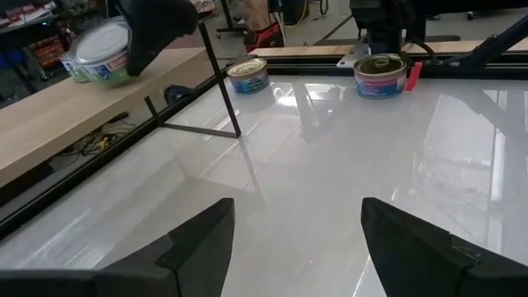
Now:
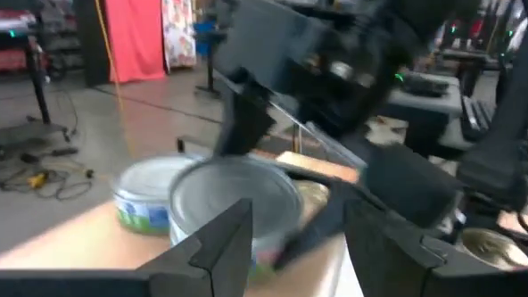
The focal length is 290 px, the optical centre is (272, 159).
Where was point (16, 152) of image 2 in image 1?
hidden
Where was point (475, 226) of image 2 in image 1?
[375, 54]
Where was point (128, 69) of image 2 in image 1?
hidden
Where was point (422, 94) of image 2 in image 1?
out of view
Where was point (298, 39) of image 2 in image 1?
out of view
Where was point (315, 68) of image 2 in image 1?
out of view
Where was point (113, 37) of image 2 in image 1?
hidden
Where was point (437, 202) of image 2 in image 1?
moved
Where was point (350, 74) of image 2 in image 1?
out of view
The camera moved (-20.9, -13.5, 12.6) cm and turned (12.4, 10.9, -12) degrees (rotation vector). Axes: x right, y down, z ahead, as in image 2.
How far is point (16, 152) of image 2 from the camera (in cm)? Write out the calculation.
In image 1: hidden, so can't triangulate
Depth by eye ≈ 246.4 cm
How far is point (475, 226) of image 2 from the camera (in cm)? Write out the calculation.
In image 1: (375, 54)
Lens distortion: small
Corrected for the turn = (375, 54) rotated by (-12.4, -10.9, 12) degrees = (324, 140)
Disparity in x = 324 − 475 = -151 px
Pixels from centre = 324 − 272 = 52 px
Depth = (focal length × move right − pixels from centre × move ahead) ÷ disparity = (290 × (-20.9) − 52 × 12.6) ÷ (-151) = (-6061 − 655.2) ÷ (-151) = -6716.2 ÷ (-151) = 44.5 cm
